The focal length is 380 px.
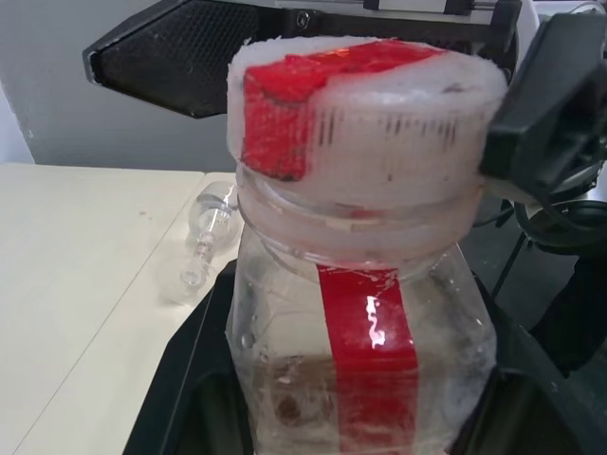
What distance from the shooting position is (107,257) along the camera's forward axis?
468 mm

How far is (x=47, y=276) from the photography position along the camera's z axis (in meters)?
0.441

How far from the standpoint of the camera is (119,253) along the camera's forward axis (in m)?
0.475

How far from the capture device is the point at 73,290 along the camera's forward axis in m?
0.421

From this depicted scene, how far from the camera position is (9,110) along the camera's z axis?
2.333 feet

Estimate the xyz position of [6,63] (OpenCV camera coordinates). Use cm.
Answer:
(-53.4, -29.9, 66.2)

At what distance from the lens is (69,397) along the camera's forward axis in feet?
1.028

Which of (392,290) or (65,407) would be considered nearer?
(392,290)

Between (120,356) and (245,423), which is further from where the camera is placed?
(120,356)

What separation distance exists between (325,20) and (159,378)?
99mm

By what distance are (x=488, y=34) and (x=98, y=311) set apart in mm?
422

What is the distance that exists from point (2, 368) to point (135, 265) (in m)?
0.159

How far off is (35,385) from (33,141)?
61.3 centimetres

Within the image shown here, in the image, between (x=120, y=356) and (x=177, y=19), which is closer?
(x=177, y=19)

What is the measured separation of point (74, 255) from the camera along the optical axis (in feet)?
1.552

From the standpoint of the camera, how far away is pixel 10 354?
0.349 m

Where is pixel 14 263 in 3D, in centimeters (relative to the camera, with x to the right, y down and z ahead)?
(-36.3, 4.1, 46.3)

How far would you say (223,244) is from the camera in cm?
48.0

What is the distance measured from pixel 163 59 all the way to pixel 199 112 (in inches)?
0.71

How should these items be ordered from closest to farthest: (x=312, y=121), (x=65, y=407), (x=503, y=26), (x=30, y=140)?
1. (x=312, y=121)
2. (x=503, y=26)
3. (x=65, y=407)
4. (x=30, y=140)

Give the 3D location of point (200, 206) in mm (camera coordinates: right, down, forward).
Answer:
(-143, -33, 514)

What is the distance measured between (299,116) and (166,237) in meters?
0.479

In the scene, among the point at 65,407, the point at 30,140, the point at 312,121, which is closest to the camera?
the point at 312,121
